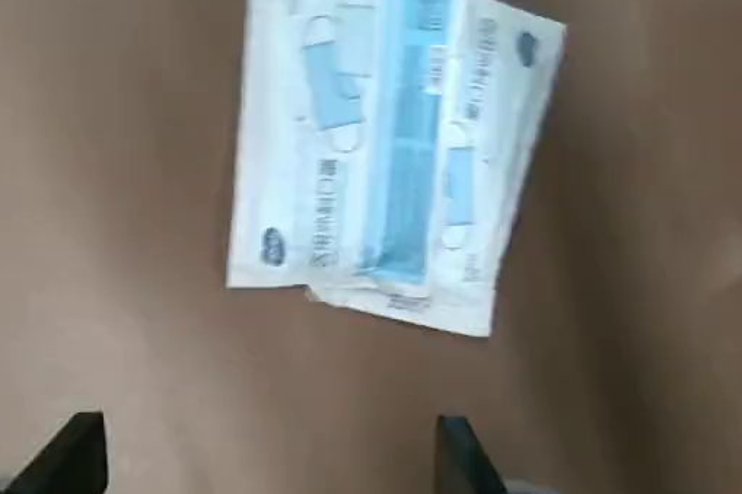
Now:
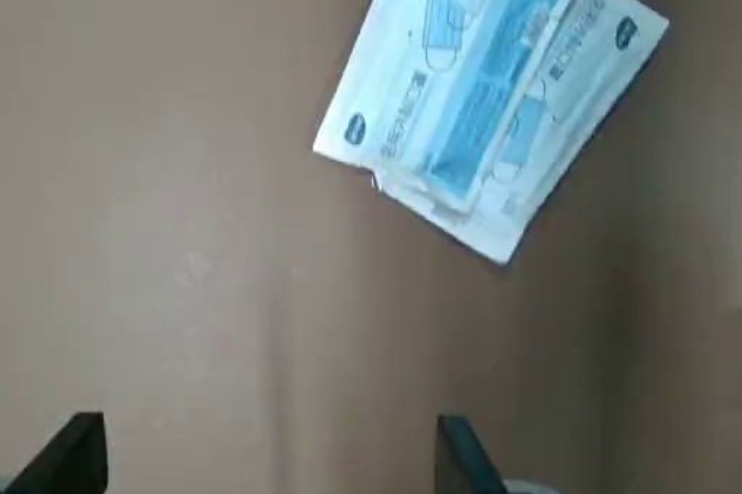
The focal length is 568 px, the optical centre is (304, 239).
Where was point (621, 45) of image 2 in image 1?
[527, 63]
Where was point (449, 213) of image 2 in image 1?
[409, 302]
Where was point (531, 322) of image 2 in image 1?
[531, 383]
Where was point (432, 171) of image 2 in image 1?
[377, 265]
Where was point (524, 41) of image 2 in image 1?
[429, 90]
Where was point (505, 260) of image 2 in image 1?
[483, 330]
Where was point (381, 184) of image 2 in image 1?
[321, 296]
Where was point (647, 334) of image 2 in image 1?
[648, 348]
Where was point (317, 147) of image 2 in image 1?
[232, 282]
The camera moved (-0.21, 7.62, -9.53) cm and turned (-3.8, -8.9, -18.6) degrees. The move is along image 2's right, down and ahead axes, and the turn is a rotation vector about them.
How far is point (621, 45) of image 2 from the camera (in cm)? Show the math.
Same point in image 1: (527, 63)
Lens distortion: small
Without the rotation = (527, 63) rotated by (3.8, 8.9, 18.6) degrees = (698, 109)
Parallax in x = 698 - 621 = 77 px
Pixels from centre = 698 - 304 = 394 px
Depth = (focal length * move right - pixels from centre * move ahead) / parallax = (568 * (-0.21) - 394 * (-9.53)) / 77 = (-119.28 - (-3754.82)) / 77 = 3635.54 / 77 = 47.2 cm
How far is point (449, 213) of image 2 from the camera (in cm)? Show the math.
Same point in image 1: (409, 302)
Lens distortion: small
Without the rotation = (409, 302) rotated by (3.8, 8.9, 18.6) degrees = (480, 312)
Parallax in y = 312 - 213 = 99 px
Pixels from centre = 312 - 239 = 73 px
Depth = (focal length * move down - pixels from centre * move ahead) / parallax = (568 * 7.62 - 73 * (-9.53)) / 99 = (4328.16 - (-695.69)) / 99 = 5023.85 / 99 = 50.7 cm
